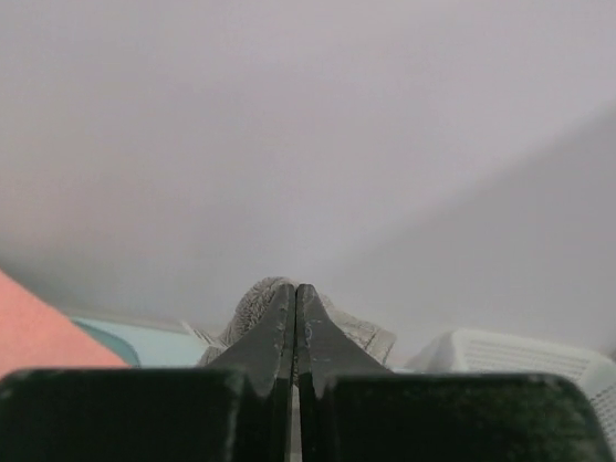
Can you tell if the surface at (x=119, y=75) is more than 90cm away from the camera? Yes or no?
no
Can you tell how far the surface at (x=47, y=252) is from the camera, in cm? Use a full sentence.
From the viewpoint of this photo, the surface at (x=47, y=252) is 61.6cm away.
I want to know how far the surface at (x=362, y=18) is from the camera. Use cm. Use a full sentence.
The surface at (x=362, y=18) sits 46.6cm from the camera.
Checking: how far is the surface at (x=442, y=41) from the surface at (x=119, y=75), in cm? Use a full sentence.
A string stretched from the surface at (x=442, y=41) to the surface at (x=119, y=75) would measure 36.1cm.
